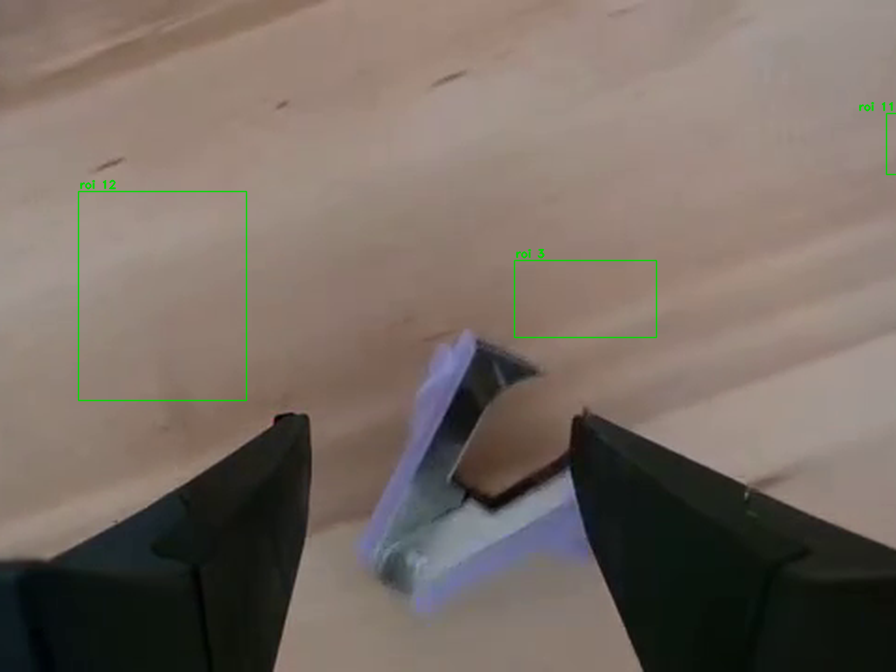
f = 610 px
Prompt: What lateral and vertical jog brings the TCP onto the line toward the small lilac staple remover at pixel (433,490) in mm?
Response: left by 1 mm; down by 18 mm

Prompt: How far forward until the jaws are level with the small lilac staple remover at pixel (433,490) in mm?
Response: 13 mm

